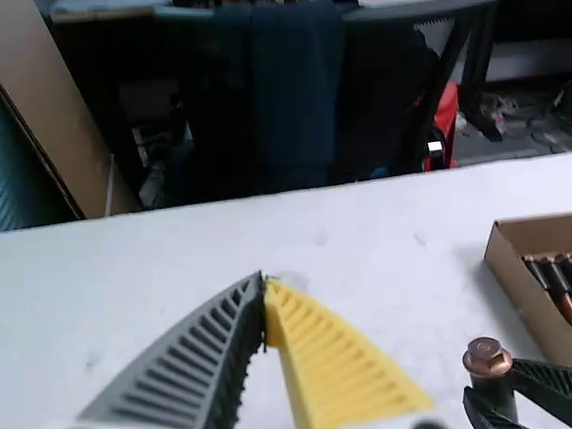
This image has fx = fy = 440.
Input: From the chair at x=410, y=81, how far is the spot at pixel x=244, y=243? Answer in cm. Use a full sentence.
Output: In the real scene, the chair at x=410, y=81 and the spot at pixel x=244, y=243 are separated by 45.0 cm, point to point.
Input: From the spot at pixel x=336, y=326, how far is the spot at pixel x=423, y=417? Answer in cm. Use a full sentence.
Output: In the real scene, the spot at pixel x=336, y=326 and the spot at pixel x=423, y=417 are separated by 3.1 cm, point to point.
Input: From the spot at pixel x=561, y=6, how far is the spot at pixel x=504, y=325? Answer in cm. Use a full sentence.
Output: In the real scene, the spot at pixel x=561, y=6 and the spot at pixel x=504, y=325 are separated by 250.3 cm, point to point.
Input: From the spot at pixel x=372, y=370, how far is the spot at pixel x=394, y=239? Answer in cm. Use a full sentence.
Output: In the real scene, the spot at pixel x=372, y=370 and the spot at pixel x=394, y=239 are separated by 41.3 cm, point to point.
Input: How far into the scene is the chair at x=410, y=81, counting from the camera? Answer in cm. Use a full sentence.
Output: The chair at x=410, y=81 appears at a camera distance of 75.6 cm.
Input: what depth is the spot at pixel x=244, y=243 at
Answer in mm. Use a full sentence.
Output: Relative to the camera, the spot at pixel x=244, y=243 sits at a depth of 499 mm.
